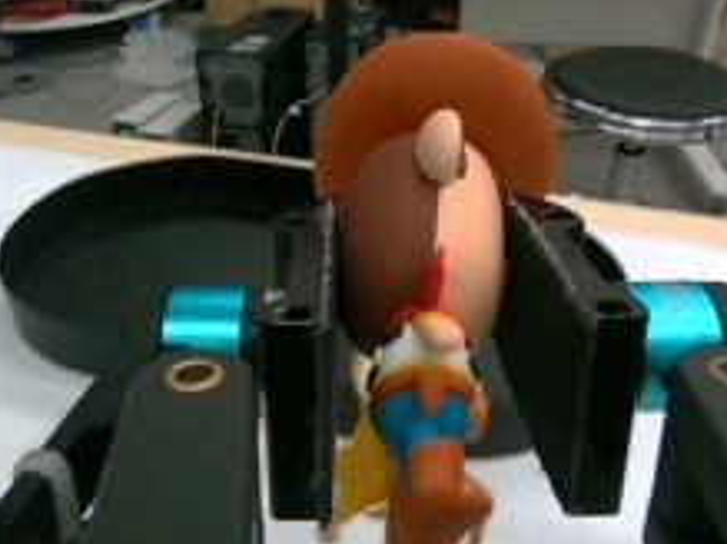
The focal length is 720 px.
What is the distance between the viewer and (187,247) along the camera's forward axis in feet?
1.29

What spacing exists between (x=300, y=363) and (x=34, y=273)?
1.089ft

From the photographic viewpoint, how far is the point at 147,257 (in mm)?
385

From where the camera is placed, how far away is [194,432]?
0.193 feet

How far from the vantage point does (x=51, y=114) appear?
7.204 feet

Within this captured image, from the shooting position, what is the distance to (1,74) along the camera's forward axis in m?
2.49

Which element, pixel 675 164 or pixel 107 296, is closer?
pixel 107 296

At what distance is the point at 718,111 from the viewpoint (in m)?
1.02

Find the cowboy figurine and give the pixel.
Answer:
(423, 247)

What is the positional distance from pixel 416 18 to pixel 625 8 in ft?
3.89

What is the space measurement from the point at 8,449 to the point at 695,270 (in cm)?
33.0

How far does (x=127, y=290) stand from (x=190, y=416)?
1.045 feet

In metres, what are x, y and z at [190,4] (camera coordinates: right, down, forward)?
(-0.752, -1.164, 3.055)

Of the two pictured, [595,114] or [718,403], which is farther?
[595,114]

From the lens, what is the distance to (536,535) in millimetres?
248

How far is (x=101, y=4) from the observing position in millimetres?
2624

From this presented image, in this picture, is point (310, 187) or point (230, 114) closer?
point (310, 187)

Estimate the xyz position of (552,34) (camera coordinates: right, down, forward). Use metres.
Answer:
(0.476, -0.599, 1.796)
